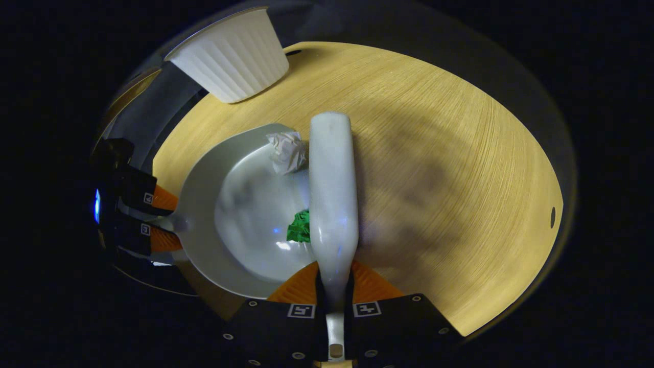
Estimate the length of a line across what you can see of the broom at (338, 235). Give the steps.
Actual size ≈ 3.4 cm
Endpoints: (311, 237), (358, 235)
Size in pixels = √((358 − 311)² + (237 − 235)²) = 47 px
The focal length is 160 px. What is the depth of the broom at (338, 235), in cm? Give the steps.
Depth = focal length × actual size / size in pixels = 160 × 3.4 / 47 = 11.6 cm
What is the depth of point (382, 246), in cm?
14.0
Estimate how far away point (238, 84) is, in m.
0.20
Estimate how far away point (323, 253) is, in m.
0.11
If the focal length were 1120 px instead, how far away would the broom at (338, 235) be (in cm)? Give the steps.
Depth = focal length × actual size / size in pixels = 1120 × 3.4 / 47 = 81.0 cm
